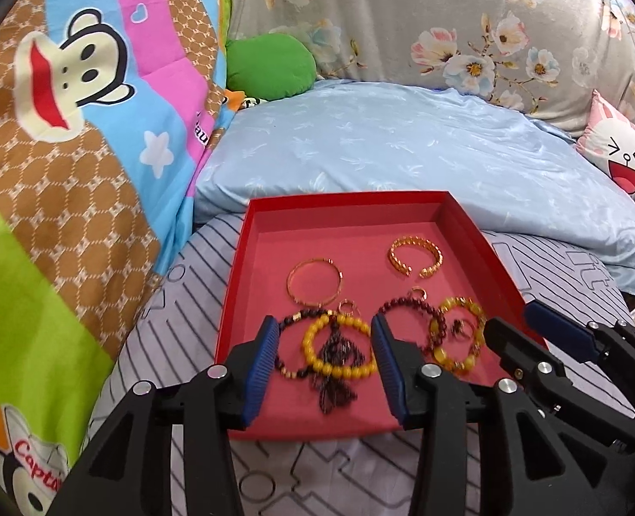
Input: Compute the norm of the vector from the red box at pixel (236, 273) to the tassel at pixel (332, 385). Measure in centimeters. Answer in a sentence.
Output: Going straight from the red box at pixel (236, 273) to the tassel at pixel (332, 385) covers 12.1 centimeters.
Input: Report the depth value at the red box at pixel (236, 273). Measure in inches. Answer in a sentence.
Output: Measured from the camera, the red box at pixel (236, 273) is 8.7 inches away.
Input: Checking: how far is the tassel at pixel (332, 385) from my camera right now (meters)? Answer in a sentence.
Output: Along the camera's viewing axis, the tassel at pixel (332, 385) is 0.179 meters out.
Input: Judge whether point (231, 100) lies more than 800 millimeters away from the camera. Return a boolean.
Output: False
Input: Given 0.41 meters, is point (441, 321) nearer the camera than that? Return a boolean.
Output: True
